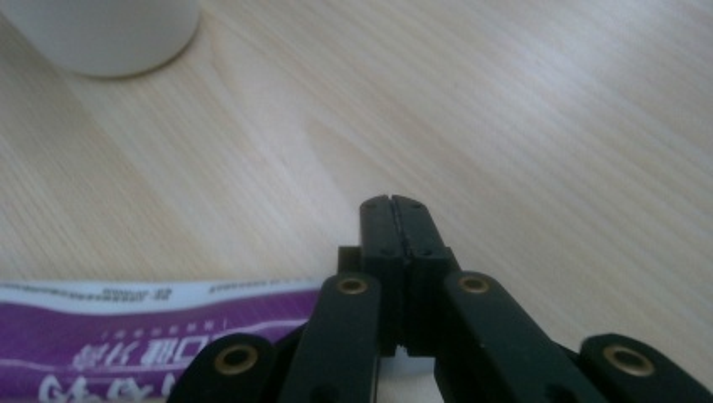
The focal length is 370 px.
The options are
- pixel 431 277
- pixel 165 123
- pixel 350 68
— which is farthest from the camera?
pixel 350 68

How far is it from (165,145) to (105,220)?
3.6 centimetres

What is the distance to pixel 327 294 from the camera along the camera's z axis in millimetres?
72

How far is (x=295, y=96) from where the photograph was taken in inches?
6.38

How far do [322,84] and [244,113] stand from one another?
37 millimetres

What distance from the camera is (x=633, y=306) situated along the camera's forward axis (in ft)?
0.433

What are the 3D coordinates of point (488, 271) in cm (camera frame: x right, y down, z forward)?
(4.9, 2.5, 13.4)

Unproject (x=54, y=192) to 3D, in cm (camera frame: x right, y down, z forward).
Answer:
(-11.0, -0.4, 13.3)

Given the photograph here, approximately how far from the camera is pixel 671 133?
0.546 feet

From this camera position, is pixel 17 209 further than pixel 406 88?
No

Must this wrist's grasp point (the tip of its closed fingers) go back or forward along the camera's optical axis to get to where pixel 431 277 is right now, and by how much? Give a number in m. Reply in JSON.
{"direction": "back", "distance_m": 0.033}

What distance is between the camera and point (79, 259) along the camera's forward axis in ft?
0.406

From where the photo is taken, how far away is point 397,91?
0.167 metres

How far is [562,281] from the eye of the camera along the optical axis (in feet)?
0.439

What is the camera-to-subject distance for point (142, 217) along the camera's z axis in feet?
0.434

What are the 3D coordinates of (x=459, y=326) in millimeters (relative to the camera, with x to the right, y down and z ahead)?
(19, 22, 65)

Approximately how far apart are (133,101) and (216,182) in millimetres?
53

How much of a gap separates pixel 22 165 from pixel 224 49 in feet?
0.305

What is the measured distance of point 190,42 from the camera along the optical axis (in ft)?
0.562

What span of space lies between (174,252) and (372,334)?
95 millimetres

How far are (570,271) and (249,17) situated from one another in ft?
0.603

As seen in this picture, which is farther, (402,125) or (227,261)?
(402,125)

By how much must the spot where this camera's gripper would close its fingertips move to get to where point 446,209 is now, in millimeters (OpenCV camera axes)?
(27, -6, 31)

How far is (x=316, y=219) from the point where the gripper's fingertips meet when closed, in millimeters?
35

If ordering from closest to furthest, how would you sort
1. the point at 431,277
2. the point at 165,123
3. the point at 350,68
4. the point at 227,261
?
1. the point at 431,277
2. the point at 227,261
3. the point at 165,123
4. the point at 350,68

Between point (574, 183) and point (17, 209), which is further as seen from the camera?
point (574, 183)

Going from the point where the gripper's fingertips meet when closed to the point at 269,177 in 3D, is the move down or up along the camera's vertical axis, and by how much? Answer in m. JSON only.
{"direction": "up", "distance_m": 0.018}
